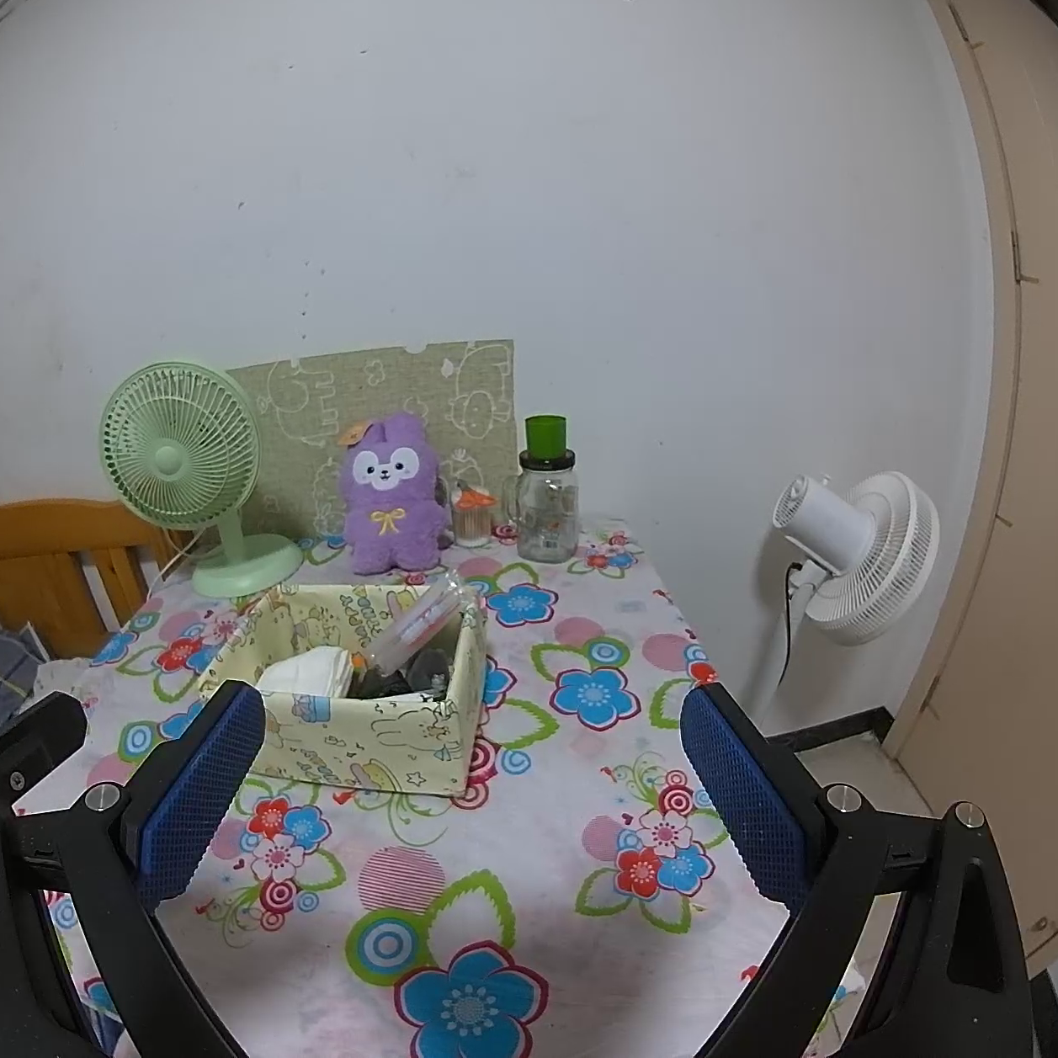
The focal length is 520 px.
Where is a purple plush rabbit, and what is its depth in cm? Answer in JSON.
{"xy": [389, 475], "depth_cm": 67.5}
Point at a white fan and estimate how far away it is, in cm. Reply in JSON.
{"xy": [870, 543], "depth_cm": 60.3}
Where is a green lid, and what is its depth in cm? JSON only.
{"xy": [548, 436], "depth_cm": 61.6}
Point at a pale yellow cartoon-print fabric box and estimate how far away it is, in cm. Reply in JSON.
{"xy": [384, 744], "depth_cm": 32.6}
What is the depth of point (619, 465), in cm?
77.2
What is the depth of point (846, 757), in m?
1.049
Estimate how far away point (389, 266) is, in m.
0.648
